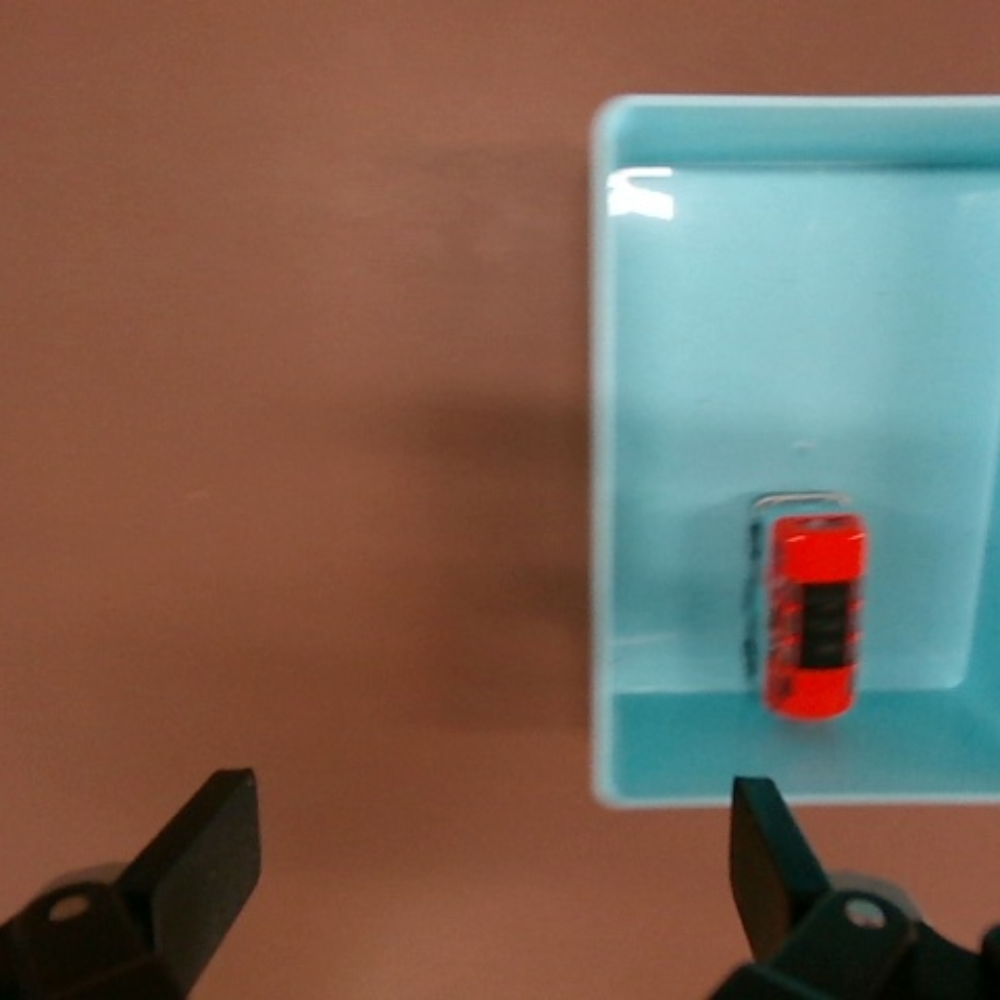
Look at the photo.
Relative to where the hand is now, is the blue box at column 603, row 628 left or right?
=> Right.
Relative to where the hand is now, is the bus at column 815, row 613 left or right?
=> Right.
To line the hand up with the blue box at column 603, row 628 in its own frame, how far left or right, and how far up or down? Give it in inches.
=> Right: 1.4in, then down: 1.0in.
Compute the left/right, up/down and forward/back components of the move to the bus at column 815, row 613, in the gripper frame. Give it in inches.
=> Right: 5.9in, then down: 1.1in, then forward: 10.1in.
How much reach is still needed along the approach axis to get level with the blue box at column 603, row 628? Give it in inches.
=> ~8.6in.
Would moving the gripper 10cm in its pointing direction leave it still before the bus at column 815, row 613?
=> Yep.
